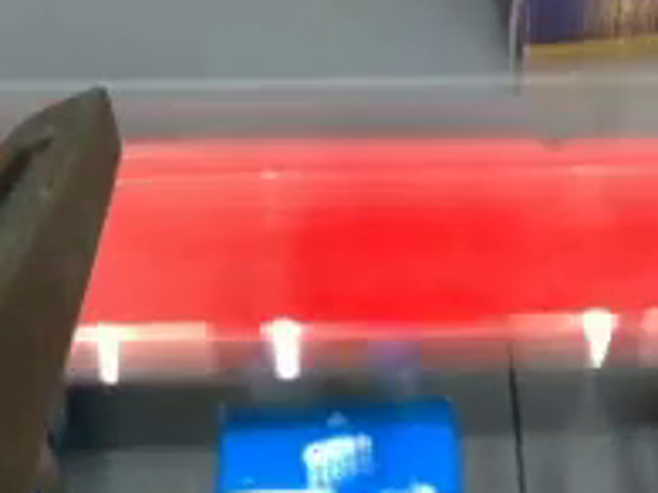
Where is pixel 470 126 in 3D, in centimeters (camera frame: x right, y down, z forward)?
(2.5, -2.1, 18.8)

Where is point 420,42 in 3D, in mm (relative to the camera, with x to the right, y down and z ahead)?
(17, -37, 194)

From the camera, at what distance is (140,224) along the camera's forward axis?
0.197 meters

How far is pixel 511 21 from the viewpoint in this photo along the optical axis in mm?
185

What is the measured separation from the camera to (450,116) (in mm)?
188

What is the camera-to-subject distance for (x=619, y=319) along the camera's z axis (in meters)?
0.207

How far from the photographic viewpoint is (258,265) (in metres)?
0.201

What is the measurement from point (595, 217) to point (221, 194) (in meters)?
0.066

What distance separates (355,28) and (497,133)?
0.032 meters

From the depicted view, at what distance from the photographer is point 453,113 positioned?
0.188 meters

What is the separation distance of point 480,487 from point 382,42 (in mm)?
407

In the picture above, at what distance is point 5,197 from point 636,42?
0.121 meters

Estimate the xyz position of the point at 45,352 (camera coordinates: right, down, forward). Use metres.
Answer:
(-0.026, 0.010, 0.107)

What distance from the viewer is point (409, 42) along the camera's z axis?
19.4 cm

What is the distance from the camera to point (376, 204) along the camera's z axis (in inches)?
7.59

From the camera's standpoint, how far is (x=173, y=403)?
593 mm
